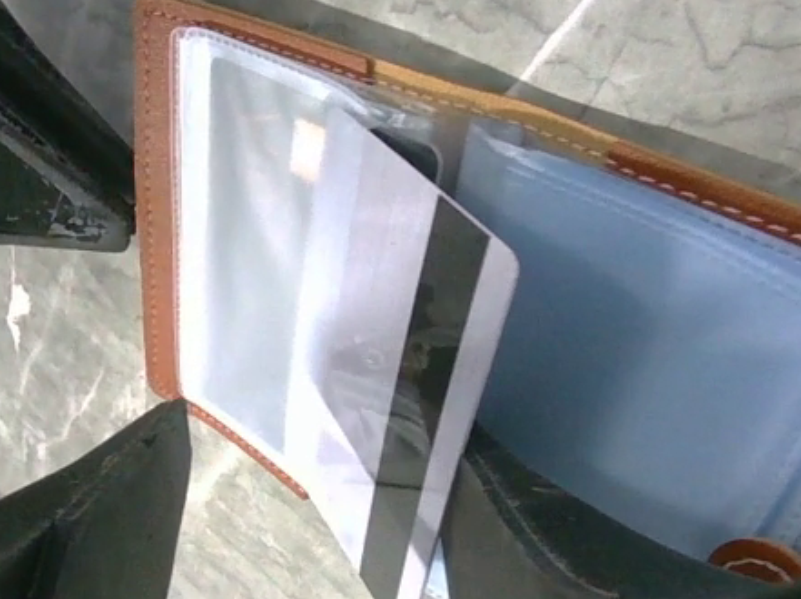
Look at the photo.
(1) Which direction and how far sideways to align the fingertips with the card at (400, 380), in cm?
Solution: right 1.6
